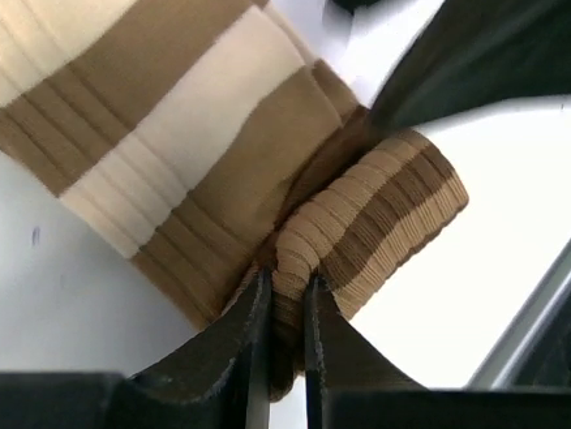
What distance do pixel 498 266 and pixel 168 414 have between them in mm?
234

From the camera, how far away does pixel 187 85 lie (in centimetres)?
14.4

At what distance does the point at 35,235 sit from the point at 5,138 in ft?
0.079

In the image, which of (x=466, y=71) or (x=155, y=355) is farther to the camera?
(x=155, y=355)

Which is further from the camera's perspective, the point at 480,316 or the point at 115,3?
the point at 480,316

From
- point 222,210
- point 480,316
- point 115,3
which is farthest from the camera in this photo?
point 480,316

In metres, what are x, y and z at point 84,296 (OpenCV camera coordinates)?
(-0.053, 0.022, 0.137)

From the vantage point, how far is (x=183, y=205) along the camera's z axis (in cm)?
14.7

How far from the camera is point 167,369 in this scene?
0.081m

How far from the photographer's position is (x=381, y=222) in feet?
0.480

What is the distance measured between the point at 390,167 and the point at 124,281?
0.082 meters

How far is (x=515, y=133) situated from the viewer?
0.247 meters

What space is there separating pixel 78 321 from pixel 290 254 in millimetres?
59

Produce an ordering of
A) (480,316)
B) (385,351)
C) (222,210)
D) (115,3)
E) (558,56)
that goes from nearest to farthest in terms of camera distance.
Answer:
(558,56), (115,3), (222,210), (385,351), (480,316)

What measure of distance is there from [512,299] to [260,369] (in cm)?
19.5

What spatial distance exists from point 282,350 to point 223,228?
0.133 feet

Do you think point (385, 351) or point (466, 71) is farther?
point (385, 351)

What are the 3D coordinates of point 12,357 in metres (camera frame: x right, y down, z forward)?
(-0.067, 0.036, 0.128)

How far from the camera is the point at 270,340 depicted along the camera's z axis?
128 mm

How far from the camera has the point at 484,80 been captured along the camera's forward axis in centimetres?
9.6

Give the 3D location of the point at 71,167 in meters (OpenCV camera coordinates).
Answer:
(-0.053, -0.012, 0.129)

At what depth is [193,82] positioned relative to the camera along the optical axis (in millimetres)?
145

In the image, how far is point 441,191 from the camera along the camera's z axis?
5.85 inches
